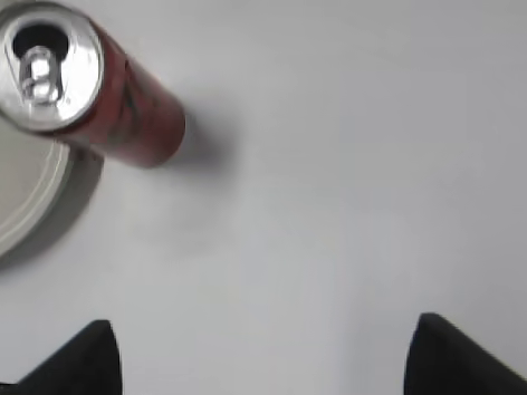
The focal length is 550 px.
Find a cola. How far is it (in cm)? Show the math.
Position in the image: (90, 94)
Endpoints: (63, 139), (101, 28)
Span in the image = √((101 - 63)² + (139 - 28)²) = 117 px
Actual span ≈ 4.8 cm
Distance = focal length × actual span / span in the image = 550 × 4.8 / 117 = 22.6 cm
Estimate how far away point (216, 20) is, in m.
0.355
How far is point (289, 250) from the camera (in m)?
0.358
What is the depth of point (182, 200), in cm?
36.1
